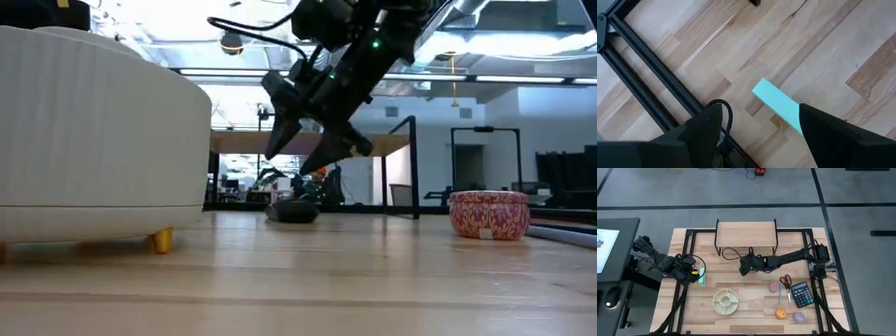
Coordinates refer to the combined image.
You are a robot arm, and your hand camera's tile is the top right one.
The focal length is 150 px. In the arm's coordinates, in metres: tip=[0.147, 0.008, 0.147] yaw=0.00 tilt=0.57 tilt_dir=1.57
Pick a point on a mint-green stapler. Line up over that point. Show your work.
Mint-green stapler: pixel (777, 100)
Where the gripper would land: (754, 116)
Offset right in the image ≈ 0.029 m
Offset up in the image ≈ 0.019 m
Image right, in the arm's axes = (cos(yaw), sin(yaw)) = (cos(0.00), sin(0.00)) = (1.000, 0.000)
Image up, in the arm's axes = (-sin(yaw), cos(yaw)) = (0.000, 1.000)
Move = offset right × image right + offset up × image up = 0.029 × (1.000, 0.000) + 0.019 × (0.000, 1.000) = (0.029, 0.019) m
New position = tip + move = (0.147, 0.008) + (0.029, 0.019) = (0.176, 0.027) m
Length of the move = √(0.029² + 0.019²) = 0.035 m
Lined up before the move (within 0.02 m)? 0.035 ≥ 0.02, so no
